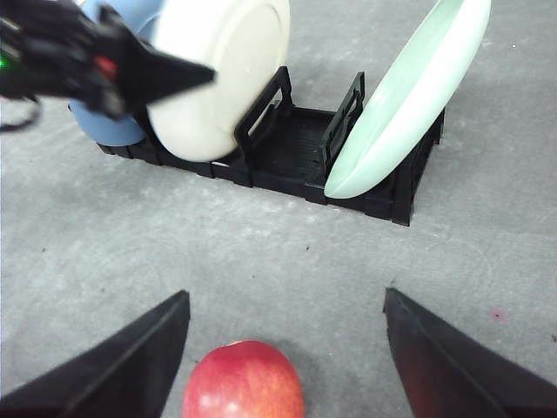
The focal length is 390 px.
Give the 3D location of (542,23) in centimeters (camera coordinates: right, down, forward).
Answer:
(31.5, -22.7, 48.1)

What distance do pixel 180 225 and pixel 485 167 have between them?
0.31 meters

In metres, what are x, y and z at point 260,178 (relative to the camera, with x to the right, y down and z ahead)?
(-0.027, -0.031, 0.409)

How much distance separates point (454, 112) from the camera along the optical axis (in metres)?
0.42

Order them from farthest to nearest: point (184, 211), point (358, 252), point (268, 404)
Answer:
1. point (184, 211)
2. point (358, 252)
3. point (268, 404)

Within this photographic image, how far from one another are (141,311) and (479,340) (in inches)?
11.07

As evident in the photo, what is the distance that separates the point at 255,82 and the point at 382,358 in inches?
10.26

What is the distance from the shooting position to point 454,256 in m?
0.33

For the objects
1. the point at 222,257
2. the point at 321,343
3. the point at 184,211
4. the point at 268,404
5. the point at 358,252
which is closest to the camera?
the point at 268,404

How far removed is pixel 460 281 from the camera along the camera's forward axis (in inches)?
12.27

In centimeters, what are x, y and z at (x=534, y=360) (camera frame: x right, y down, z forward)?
(16.9, 10.3, 26.8)

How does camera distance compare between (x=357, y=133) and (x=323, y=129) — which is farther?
(x=323, y=129)

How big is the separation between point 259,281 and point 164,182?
18.7cm

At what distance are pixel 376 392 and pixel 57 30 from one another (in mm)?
325

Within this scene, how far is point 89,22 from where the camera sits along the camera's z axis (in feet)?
0.88

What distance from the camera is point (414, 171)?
0.33 meters

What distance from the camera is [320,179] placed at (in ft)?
1.24

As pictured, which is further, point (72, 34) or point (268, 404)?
point (72, 34)

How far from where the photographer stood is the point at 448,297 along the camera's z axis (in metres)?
0.31

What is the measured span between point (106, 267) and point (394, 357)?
1.175 feet

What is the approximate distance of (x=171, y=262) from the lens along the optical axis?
0.39 m

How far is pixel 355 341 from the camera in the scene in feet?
0.99

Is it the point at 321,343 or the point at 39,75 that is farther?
the point at 321,343
